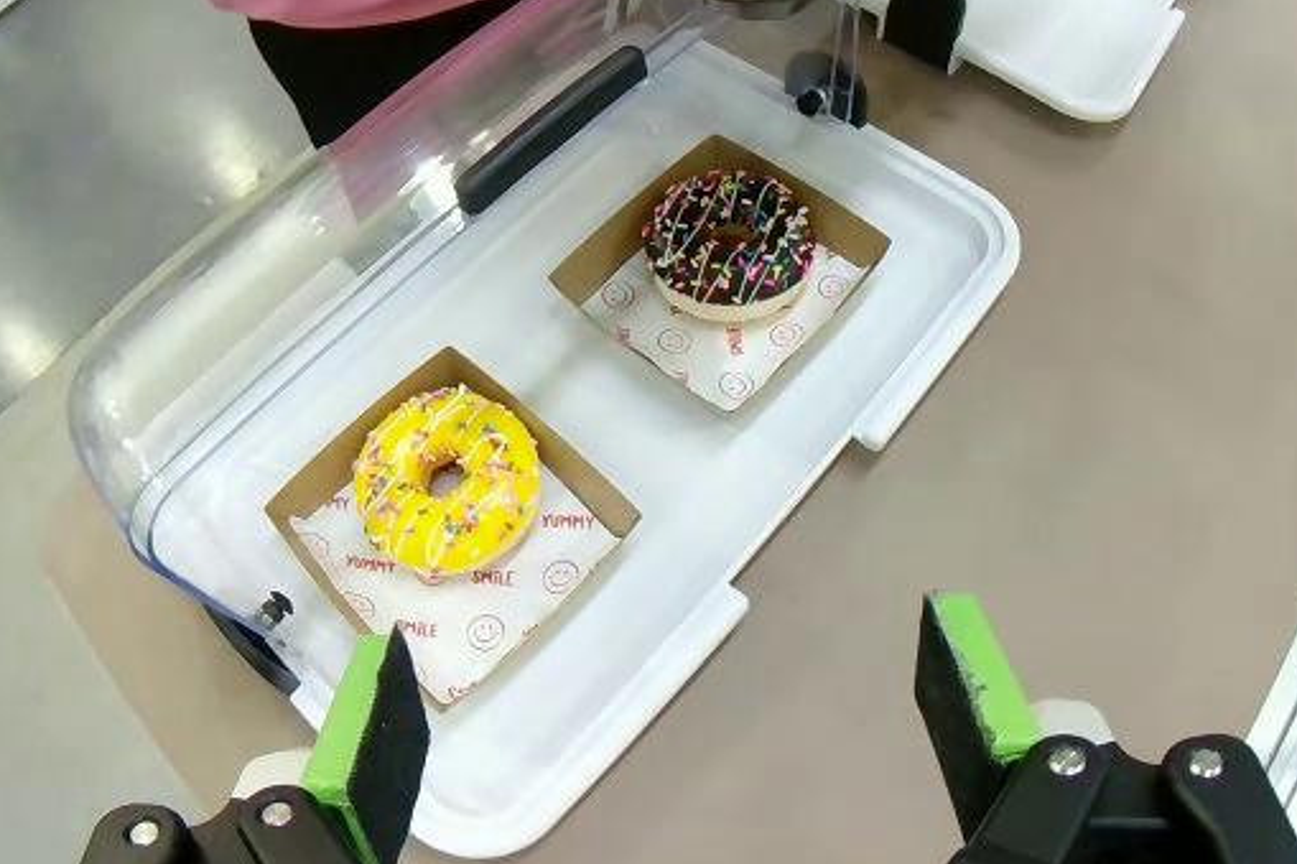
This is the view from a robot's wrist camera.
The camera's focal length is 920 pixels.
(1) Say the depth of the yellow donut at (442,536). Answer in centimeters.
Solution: 41.9 centimeters
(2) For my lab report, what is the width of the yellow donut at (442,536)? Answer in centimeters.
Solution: 9.0 centimeters
